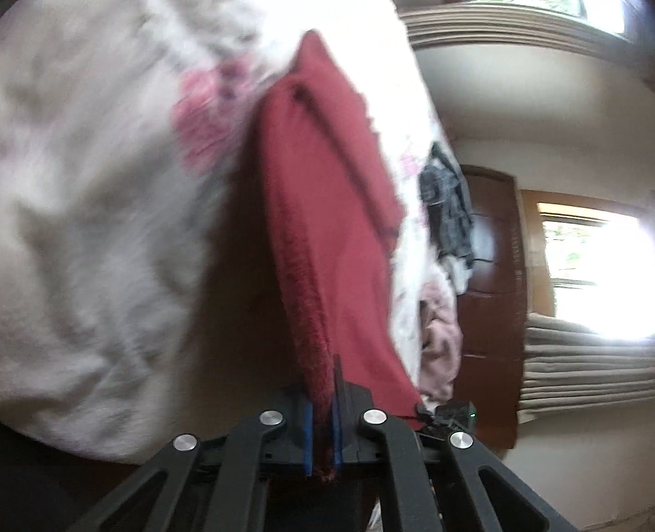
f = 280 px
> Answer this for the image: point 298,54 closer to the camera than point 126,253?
No
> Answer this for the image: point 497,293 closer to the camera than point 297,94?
No
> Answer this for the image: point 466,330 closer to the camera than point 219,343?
No
